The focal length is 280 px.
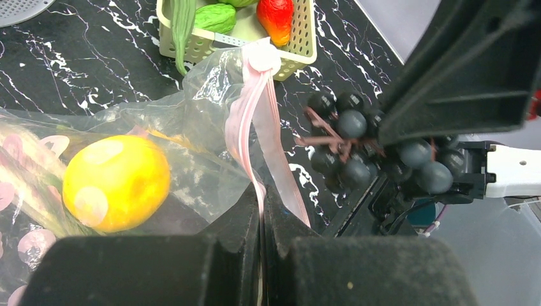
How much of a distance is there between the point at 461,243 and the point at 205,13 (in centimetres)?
63.3

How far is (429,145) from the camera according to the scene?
0.173m

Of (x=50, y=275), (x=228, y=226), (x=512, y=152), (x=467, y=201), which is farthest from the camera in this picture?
(x=467, y=201)

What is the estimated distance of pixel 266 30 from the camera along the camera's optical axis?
437 mm

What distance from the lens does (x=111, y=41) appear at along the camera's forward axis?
0.352 meters

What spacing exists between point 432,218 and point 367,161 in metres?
0.450

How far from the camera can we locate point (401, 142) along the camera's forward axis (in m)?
0.173

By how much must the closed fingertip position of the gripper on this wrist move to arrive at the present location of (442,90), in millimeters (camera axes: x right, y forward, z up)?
(105, 9, 55)

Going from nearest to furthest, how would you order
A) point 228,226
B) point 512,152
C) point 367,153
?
point 228,226 → point 367,153 → point 512,152

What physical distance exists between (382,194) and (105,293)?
20.01 inches

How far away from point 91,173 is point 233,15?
30.4 cm

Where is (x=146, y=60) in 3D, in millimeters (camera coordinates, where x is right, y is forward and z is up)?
(-159, 366, 128)

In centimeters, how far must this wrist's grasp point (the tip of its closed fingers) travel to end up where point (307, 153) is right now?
30.2

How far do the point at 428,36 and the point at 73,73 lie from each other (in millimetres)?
366

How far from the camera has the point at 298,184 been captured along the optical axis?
423 mm

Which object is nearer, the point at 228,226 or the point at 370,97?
the point at 228,226

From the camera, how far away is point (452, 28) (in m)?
0.160

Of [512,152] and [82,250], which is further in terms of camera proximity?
[512,152]

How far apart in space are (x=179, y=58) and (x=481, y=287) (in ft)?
2.292

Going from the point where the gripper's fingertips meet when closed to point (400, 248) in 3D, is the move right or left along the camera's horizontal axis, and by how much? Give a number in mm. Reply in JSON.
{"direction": "right", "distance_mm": 18}

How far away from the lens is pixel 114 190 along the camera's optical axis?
0.193 meters

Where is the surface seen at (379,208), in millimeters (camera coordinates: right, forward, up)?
(197, 477, -91)

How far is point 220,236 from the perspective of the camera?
78 millimetres

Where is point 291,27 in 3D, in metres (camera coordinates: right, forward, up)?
(0.042, 0.435, 0.203)

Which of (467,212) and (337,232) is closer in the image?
(337,232)

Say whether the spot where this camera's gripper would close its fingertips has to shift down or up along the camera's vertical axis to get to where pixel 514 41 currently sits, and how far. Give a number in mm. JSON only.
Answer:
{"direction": "up", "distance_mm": 77}

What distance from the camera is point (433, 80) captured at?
154 mm
